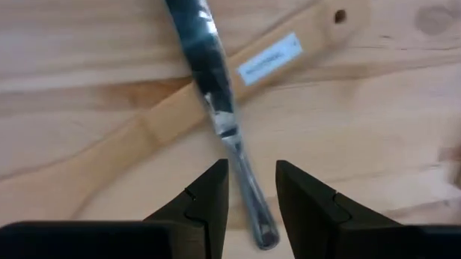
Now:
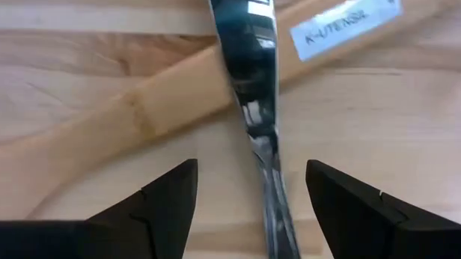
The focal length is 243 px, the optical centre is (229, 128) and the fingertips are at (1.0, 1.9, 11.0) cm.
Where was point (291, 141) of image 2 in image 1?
[251, 137]
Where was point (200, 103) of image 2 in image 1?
[186, 120]
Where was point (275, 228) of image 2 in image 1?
[253, 207]
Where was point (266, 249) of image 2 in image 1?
[248, 225]
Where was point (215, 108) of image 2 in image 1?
[195, 122]
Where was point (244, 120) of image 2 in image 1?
[217, 128]
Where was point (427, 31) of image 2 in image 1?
[327, 56]
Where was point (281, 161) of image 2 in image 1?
[246, 152]
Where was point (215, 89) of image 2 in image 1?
[194, 110]
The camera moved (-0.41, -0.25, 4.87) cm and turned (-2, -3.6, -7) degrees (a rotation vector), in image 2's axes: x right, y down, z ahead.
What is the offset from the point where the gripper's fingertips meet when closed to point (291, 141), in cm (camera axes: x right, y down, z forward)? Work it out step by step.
Same point in image 1: (251, 137)
Lens distortion: small
With the camera's turn undone = (251, 137) rotated by (2, 3.6, 7) degrees = (266, 132)
Disparity in x = 266 - 291 = -25 px
Pixels from centre = 266 - 229 = 37 px
Depth = (focal length × move right - pixels from centre × move ahead) / disparity = (243 × (-0.41) - 37 × 4.87) / (-25) = (-99.63 - 180.19) / (-25) = -279.82 / (-25) = 11.2 cm
Right of the camera = (x - centre x) × depth / focal length = (291 - 229) × 11.2 / 243 = 2.9 cm
Down from the camera = (y - centre y) × depth / focal length = (141 - 128) × 11.2 / 243 = 0.6 cm
From the fingertips = (right, down, depth) - fingertips = (2.9, 0.6, 11.2) - (1.0, 1.9, 11.0) = (1.9, -1.3, 0.2) cm
Between the fingers? maybe
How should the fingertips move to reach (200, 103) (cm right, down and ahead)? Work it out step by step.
Same point in image 1: (186, 120)
Lens distortion: small
With the camera's turn undone = (186, 120) rotated by (2, 3.6, 7) degrees = (203, 107)
Disparity in y = 107 - 103 = 4 px, too small to triangulate
Depth by eye ≈ 9.3 cm
Right of the camera = (x - centre x) × depth / focal length = (200 - 229) × 9.3 / 243 = -1.1 cm
Down from the camera = (y - centre y) × depth / focal length = (103 - 128) × 9.3 / 243 = -1.0 cm
From the fingertips = (right, down, depth) - fingertips = (-1.1, -1.0, 9.3) - (1.0, 1.9, 11.0) = (-2.1, -2.9, -1.7) cm
Between the fingers? no
